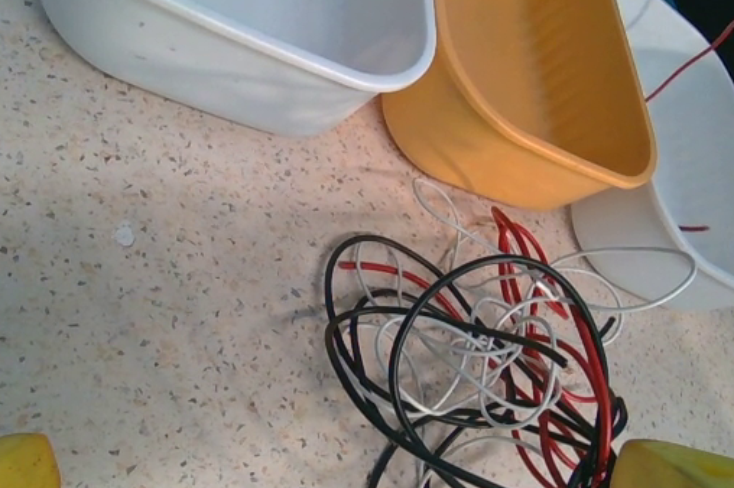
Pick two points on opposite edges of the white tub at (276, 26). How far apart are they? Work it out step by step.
Real span ≈ 15.1 cm
Edges: (55, 26), (432, 26)
Span in pixels = 432 - 55 = 377 px
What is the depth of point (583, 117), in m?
0.350
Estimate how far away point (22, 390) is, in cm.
17.3
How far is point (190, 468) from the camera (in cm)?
19.1
